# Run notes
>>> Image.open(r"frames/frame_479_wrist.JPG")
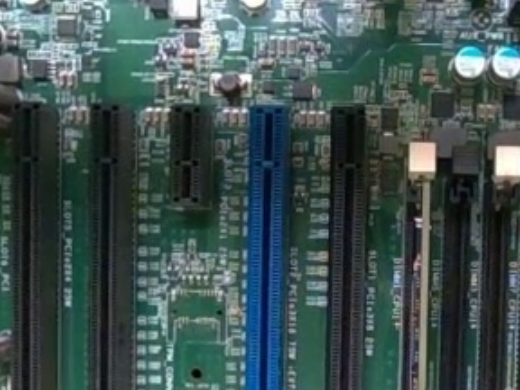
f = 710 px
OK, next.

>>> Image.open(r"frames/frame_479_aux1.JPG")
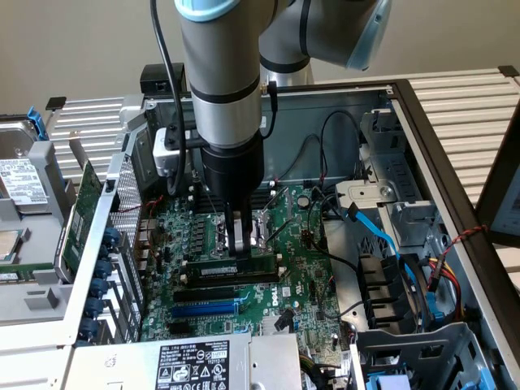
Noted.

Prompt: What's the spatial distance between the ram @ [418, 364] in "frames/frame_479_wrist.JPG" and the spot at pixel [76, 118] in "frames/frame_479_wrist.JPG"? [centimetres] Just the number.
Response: 11.1

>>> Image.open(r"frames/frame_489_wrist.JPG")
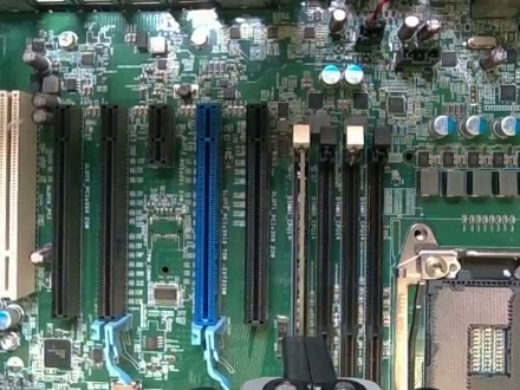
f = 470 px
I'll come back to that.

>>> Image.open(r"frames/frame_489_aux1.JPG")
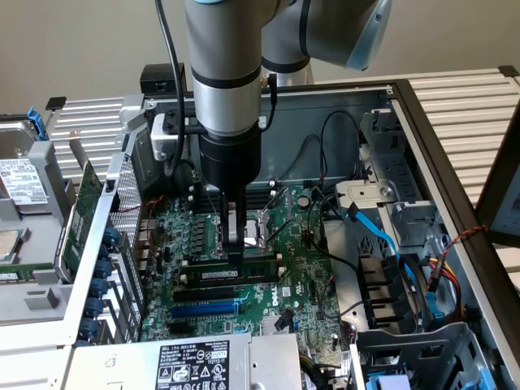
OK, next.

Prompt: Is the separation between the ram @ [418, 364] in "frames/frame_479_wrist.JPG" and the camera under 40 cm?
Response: Yes.

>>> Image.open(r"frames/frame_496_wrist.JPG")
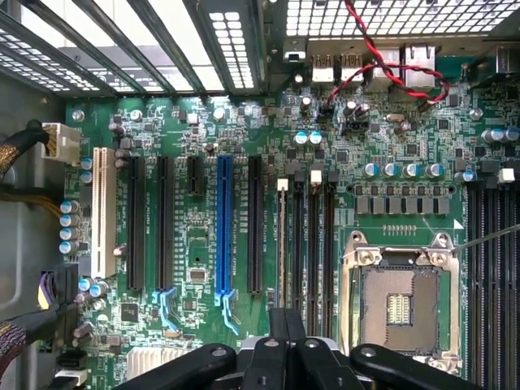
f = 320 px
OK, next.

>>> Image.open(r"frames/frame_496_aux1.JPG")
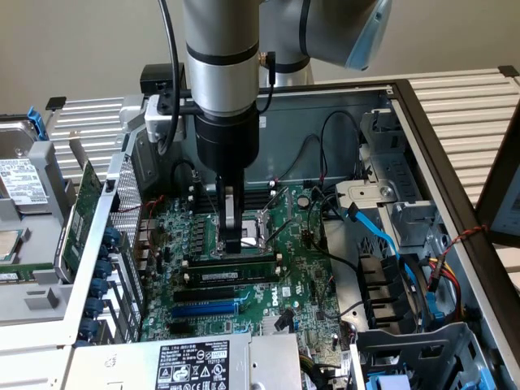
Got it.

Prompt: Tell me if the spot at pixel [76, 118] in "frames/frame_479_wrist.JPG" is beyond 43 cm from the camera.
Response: No.

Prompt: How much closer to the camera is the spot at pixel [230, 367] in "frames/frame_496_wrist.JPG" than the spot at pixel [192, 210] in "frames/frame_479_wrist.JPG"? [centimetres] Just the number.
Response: 10.4

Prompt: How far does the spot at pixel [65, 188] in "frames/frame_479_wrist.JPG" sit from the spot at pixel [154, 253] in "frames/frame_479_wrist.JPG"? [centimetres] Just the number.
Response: 2.9

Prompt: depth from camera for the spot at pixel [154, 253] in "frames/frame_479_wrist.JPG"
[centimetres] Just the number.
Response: 19.5

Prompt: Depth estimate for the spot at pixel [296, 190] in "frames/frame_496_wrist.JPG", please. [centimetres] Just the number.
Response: 20.4

